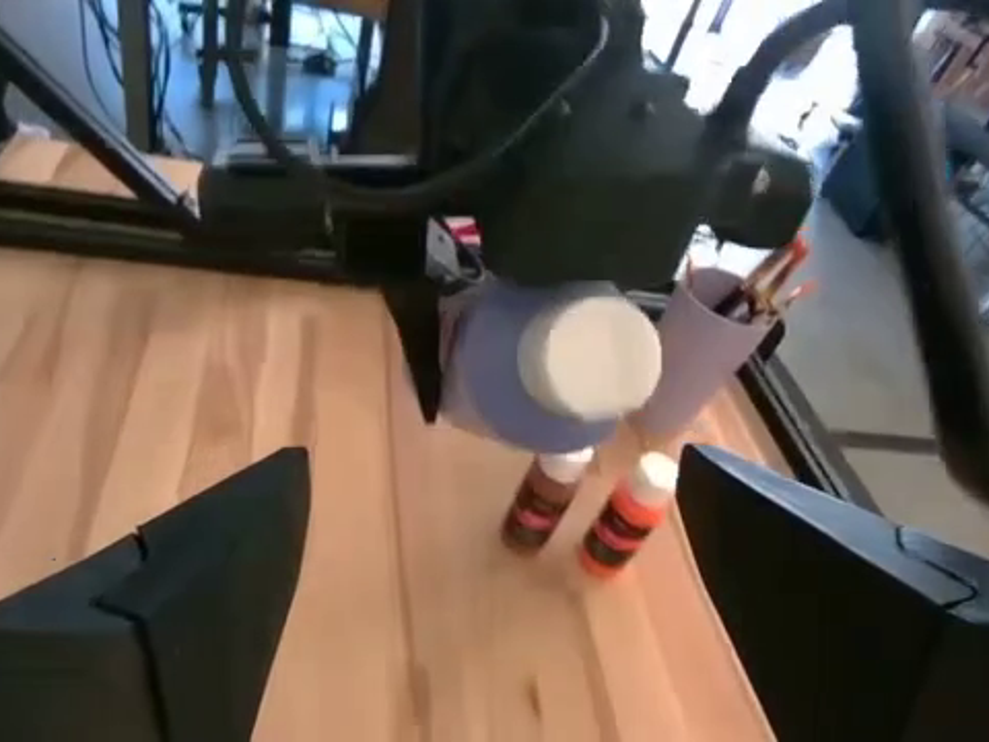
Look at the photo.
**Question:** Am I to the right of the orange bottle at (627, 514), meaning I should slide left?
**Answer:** No

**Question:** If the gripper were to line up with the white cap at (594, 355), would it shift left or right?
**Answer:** right

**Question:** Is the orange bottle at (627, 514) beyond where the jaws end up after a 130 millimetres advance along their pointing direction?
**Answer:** Yes

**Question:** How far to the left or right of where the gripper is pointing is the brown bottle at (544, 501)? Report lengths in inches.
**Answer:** 2 to the right

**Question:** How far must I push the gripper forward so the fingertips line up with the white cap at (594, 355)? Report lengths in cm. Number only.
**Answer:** 5

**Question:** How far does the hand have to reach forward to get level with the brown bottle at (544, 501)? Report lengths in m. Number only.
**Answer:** 0.26

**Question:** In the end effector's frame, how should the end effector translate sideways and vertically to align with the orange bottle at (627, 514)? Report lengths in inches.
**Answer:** 4 to the right and 7 down

